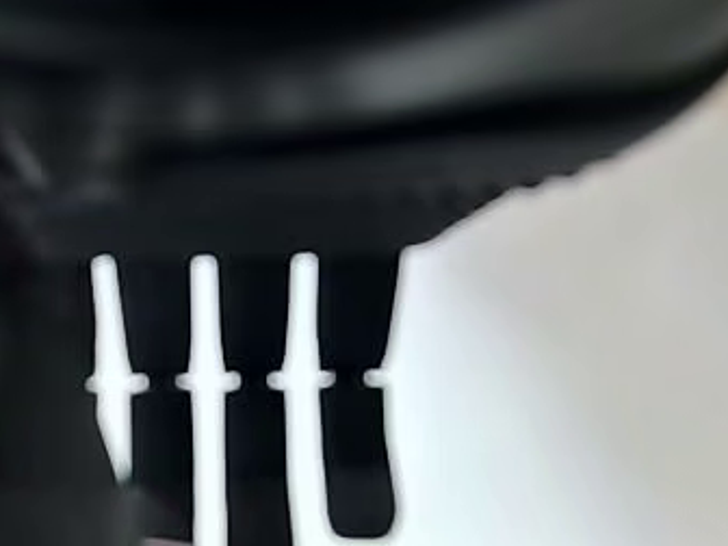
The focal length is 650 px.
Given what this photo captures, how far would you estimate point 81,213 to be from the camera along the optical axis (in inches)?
2.52

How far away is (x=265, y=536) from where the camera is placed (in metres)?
0.118

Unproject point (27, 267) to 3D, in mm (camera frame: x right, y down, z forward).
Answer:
(-34, -1, 62)

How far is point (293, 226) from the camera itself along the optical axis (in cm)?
7.6

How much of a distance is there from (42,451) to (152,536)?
0.057m

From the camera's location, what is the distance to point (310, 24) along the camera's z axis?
54 mm

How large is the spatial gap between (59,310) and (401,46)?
41 millimetres

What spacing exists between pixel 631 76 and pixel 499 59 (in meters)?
0.013

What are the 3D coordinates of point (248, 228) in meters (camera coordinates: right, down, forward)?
(-0.013, -0.005, 0.075)

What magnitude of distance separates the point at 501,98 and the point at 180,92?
0.027 metres

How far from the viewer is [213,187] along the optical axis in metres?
0.065

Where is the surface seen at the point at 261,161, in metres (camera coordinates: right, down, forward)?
(-0.010, -0.010, 0.063)

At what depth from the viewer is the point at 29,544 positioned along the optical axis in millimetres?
57

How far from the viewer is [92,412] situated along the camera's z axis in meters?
0.067

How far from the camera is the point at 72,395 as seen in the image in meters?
0.064

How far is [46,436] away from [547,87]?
0.056 m

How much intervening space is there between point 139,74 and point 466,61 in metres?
0.026

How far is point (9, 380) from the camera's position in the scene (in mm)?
58
